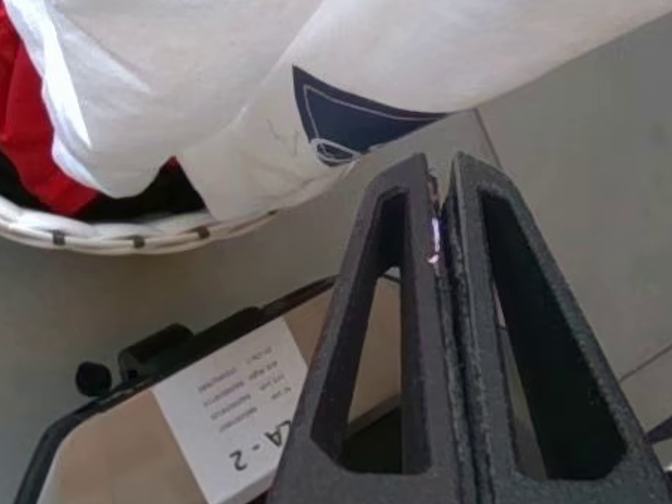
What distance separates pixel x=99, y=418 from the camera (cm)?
61.0 centimetres
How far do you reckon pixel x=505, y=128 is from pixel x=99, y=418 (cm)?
61.7 centimetres
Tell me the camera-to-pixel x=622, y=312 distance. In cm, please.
110.2 centimetres
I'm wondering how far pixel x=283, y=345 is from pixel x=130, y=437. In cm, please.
11.8 centimetres
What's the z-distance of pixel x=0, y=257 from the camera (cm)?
83.3 centimetres
